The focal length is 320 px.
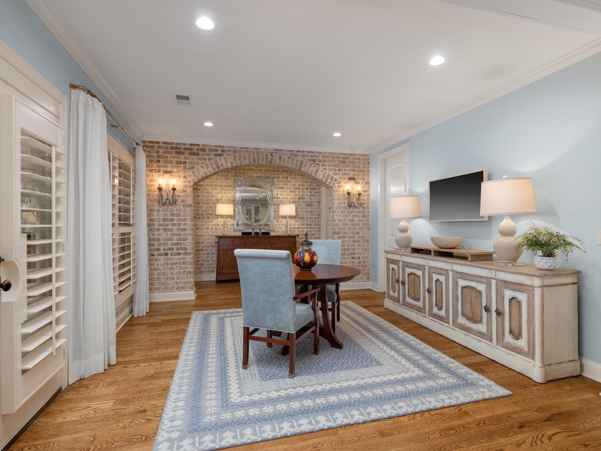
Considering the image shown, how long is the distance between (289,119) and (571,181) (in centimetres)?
305

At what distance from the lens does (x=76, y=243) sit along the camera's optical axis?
254 cm

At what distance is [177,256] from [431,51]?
4447mm

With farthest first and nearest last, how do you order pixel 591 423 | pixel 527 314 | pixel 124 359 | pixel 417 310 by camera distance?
pixel 417 310, pixel 124 359, pixel 527 314, pixel 591 423

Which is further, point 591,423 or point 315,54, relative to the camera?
point 315,54

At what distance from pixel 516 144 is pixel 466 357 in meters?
2.08

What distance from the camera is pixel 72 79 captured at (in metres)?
2.58

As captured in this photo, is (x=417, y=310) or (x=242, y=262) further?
(x=417, y=310)

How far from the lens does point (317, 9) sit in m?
2.05

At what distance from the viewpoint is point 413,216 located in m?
4.35

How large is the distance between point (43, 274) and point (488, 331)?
11.2ft

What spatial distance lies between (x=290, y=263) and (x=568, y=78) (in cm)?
277

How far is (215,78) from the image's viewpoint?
305 centimetres

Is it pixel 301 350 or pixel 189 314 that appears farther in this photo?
pixel 189 314

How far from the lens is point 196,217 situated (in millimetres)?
6942

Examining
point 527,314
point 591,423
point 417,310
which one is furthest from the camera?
point 417,310

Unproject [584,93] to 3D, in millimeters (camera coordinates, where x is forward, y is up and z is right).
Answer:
(2505, 1054, 2270)

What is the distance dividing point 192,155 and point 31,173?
11.1 feet

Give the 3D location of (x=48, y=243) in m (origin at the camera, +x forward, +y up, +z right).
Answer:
(2.08, -0.11, -1.60)

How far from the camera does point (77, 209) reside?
2557 mm

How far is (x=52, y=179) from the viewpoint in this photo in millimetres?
2140

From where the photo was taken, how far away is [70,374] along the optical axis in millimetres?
2489

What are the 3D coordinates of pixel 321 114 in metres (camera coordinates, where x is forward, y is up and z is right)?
(4.03, 1.40, 0.27)
